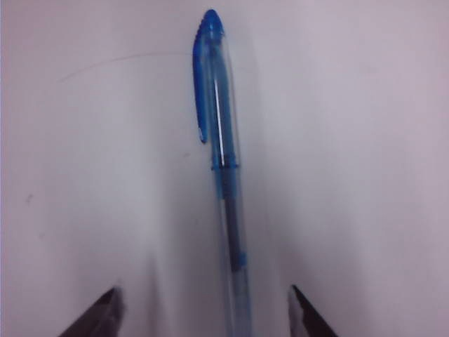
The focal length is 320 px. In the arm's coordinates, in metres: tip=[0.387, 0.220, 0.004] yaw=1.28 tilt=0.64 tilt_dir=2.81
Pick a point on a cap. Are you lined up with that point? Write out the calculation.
Cap: at (214, 92)
Spot straight below the gripper: (207, 258)
Offset right in the picture ≈ 0.002 m
Offset up in the picture ≈ 0.074 m
Picture right, in the arm's axes = (cos(yaw), sin(yaw)) = (cos(1.28), sin(1.28)) = (0.287, 0.958)
Picture up, in the arm's axes = (-sin(yaw), cos(yaw)) = (-0.958, 0.287)
Move = offset right × picture right + offset up × picture up = 0.002 × (0.287, 0.958) + 0.074 × (-0.958, 0.287) = (-0.070, 0.023) m
Goal = tip + move = (0.387, 0.220) + (-0.070, 0.023) = (0.317, 0.243) m
Length of the move = √((-0.070)² + 0.023²) = 0.074 m
Lined up (within 0.02 m)? 0.074 ≥ 0.02, so no
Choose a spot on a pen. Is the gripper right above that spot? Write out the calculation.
Pen: at (228, 211)
Spot straight below the gripper: (207, 258)
Offset right in the picture ≈ 0.009 m
Offset up in the picture ≈ 0.022 m
Picture right, in the arm's axes = (cos(yaw), sin(yaw)) = (cos(1.28), sin(1.28)) = (0.287, 0.958)
Picture up, in the arm's axes = (-sin(yaw), cos(yaw)) = (-0.958, 0.287)
Move = offset right × picture right + offset up × picture up = 0.009 × (0.287, 0.958) + 0.022 × (-0.958, 0.287) = (-0.018, 0.015) m
Goal = tip + move = (0.387, 0.220) + (-0.018, 0.015) = (0.369, 0.235) m
Length of the move = √((-0.018)² + 0.015²) = 0.023 m
Lined up (within 0.02 m)? 0.023 ≥ 0.02, so no
